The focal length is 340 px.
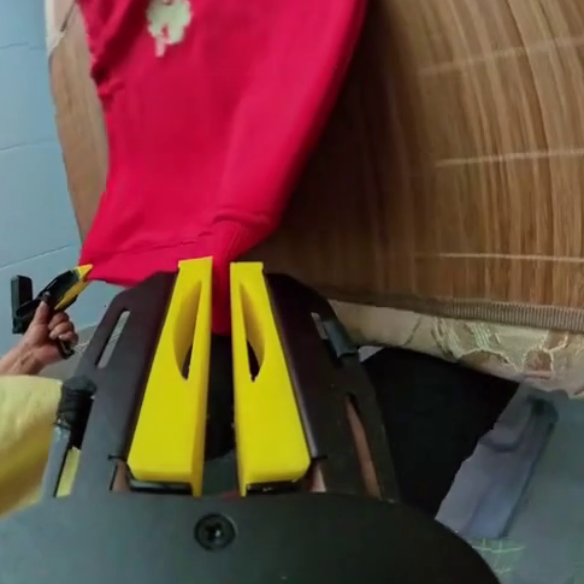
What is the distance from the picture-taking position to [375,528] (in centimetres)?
5.0

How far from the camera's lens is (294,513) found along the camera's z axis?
0.05 m

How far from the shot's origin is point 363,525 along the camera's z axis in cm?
5.0

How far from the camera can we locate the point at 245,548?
0.147 feet

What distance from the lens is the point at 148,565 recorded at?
1.53 inches

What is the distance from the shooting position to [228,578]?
4.0 centimetres

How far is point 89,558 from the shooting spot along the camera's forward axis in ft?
0.12
